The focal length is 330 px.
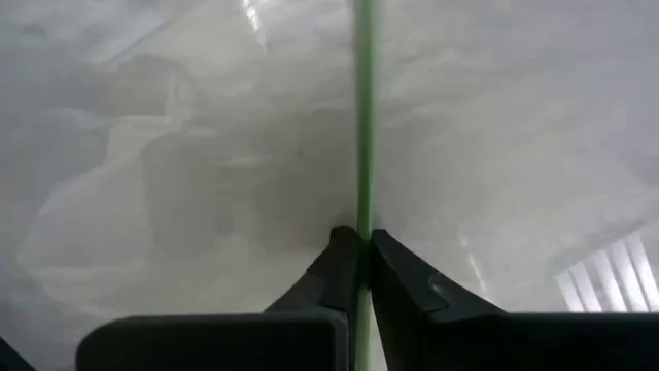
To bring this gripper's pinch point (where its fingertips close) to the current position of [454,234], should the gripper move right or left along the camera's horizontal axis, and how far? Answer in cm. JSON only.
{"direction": "right", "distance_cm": 3.0}

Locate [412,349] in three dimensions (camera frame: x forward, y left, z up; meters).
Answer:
(0.064, -0.015, -0.031)

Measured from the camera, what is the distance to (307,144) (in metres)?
0.095

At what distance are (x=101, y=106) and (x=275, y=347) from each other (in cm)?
8.5

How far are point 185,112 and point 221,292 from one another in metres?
0.058

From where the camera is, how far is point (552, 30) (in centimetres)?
8.9

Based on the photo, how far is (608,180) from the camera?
0.106 m

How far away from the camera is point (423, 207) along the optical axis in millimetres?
104

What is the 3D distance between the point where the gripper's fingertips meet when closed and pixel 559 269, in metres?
0.071

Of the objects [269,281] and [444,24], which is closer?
[444,24]

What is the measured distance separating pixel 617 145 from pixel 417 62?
0.070 meters

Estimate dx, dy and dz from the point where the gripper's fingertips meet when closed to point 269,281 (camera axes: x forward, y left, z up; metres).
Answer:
(0.000, 0.031, -0.012)

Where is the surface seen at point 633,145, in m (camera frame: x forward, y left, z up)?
(0.102, -0.093, 0.013)

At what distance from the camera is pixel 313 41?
3.37 inches

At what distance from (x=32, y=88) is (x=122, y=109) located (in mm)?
22

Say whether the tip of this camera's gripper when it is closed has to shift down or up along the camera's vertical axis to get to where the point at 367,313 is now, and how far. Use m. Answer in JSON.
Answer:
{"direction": "down", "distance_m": 0.021}

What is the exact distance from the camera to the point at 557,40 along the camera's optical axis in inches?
3.53

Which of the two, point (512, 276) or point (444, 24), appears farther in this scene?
point (512, 276)

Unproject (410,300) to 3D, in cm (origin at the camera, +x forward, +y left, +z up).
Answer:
(6.4, -1.5, -2.1)

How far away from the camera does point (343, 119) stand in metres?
0.093

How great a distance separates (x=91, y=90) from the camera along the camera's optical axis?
0.086 meters

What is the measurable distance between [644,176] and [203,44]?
139 mm

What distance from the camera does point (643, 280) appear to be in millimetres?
122
